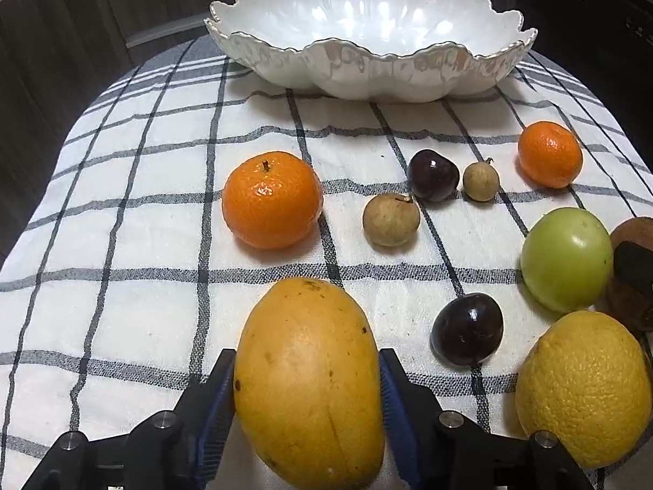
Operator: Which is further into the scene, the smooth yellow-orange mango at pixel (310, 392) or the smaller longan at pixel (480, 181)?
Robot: smaller longan
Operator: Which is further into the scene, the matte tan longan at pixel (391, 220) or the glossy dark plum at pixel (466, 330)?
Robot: matte tan longan
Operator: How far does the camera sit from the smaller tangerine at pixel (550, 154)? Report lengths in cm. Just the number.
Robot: 15.1
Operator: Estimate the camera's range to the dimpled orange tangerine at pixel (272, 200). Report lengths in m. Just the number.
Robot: 0.136
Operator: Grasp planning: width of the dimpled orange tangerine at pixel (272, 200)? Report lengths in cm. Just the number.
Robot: 4.6
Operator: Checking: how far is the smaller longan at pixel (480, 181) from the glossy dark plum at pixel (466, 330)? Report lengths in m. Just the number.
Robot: 0.091
